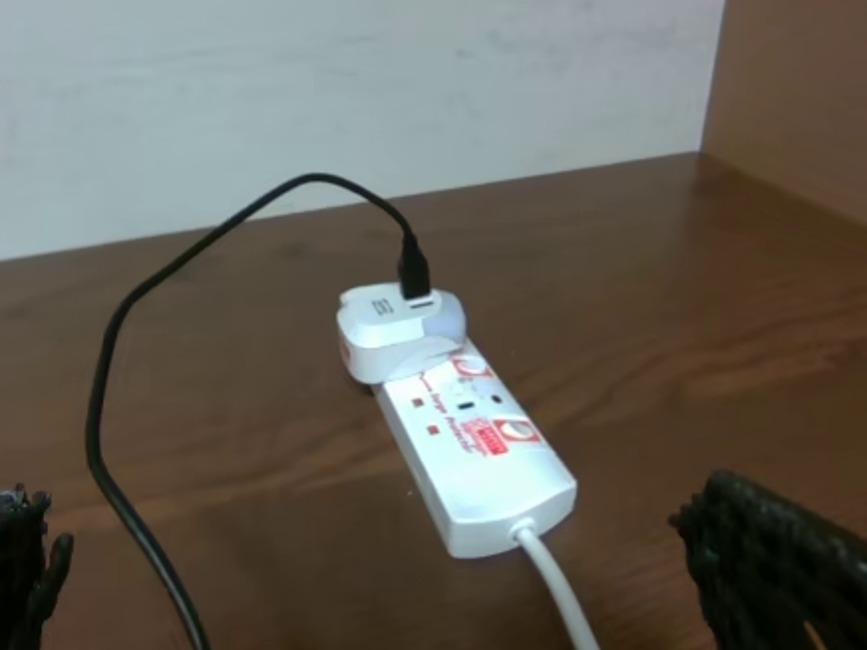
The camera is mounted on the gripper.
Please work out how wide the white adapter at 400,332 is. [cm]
About 6.9 cm
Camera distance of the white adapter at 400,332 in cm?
About 34.1 cm
